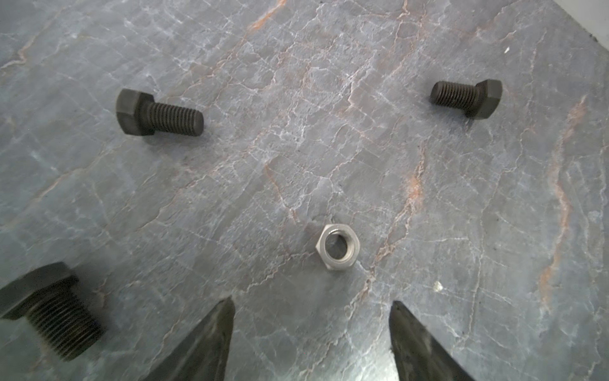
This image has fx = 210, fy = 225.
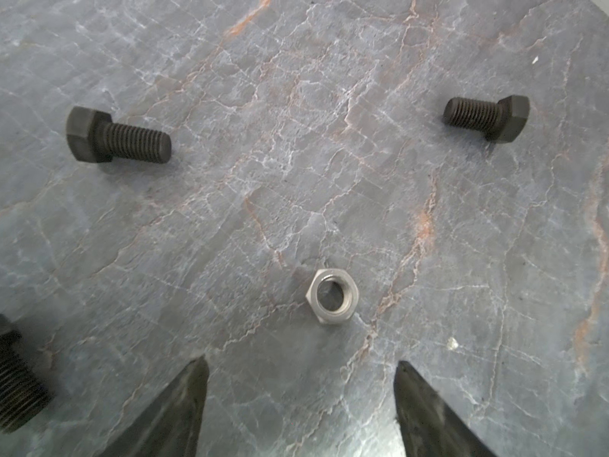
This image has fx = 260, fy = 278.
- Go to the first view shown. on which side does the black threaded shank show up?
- Left
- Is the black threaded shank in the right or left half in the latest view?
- Left
